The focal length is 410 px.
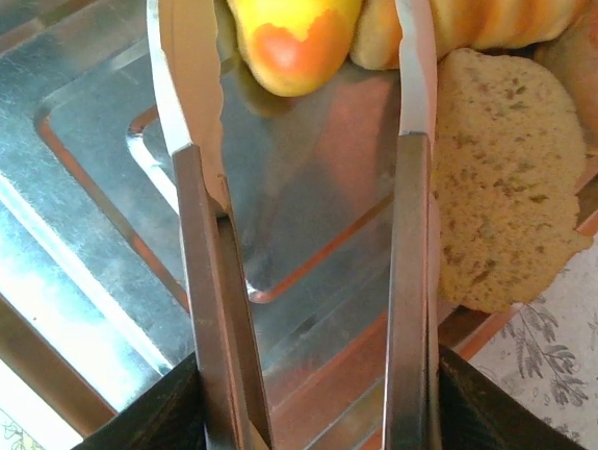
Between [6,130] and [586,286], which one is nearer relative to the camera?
[6,130]

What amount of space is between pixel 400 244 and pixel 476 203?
0.336 feet

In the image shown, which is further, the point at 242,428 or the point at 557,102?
the point at 557,102

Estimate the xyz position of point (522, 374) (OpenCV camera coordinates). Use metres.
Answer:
(0.123, 0.082, 0.217)

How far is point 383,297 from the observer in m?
0.188

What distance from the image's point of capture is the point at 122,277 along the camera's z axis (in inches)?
6.08

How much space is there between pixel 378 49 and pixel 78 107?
4.55 inches

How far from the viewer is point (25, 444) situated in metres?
0.149

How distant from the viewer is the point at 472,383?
0.226 ft

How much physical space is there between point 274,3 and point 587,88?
0.146 m

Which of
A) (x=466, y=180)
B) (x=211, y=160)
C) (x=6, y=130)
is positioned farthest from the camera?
(x=466, y=180)

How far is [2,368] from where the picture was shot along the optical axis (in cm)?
14.2

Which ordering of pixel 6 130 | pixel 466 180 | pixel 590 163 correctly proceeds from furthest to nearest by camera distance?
pixel 590 163
pixel 466 180
pixel 6 130

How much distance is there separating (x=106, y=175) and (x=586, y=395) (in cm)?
28.2

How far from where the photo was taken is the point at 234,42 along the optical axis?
0.162 metres

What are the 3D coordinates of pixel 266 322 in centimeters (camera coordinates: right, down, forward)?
(-1.4, 4.1, 17.2)

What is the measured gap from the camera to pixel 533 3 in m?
0.159

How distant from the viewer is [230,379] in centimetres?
7.8

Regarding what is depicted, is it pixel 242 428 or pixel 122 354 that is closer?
pixel 242 428

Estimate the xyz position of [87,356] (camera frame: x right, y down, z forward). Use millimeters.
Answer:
(-79, 49, 152)

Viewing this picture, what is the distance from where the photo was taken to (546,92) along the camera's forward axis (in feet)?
0.587

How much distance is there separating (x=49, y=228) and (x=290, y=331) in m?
0.101

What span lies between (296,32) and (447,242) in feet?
0.330
